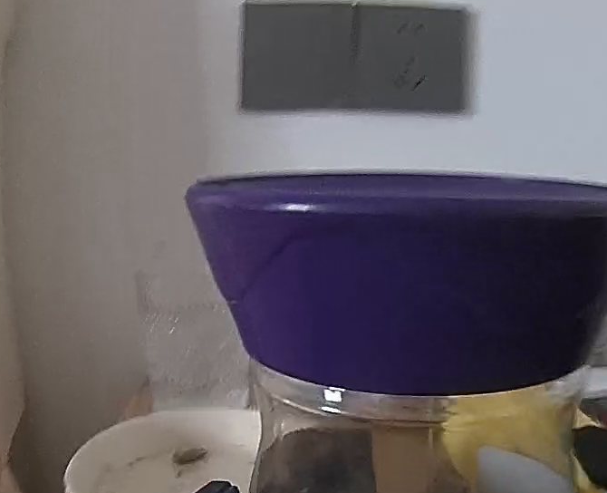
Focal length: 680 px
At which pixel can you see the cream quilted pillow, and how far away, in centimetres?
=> No cream quilted pillow in view, so I can't say.
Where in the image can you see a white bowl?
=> (x=149, y=466)
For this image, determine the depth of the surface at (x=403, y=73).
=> 50.7 centimeters
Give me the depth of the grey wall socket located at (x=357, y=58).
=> 50.6 centimeters
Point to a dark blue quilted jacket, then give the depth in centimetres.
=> I can't see the dark blue quilted jacket here.
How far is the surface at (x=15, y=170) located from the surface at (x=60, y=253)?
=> 7.9 centimeters
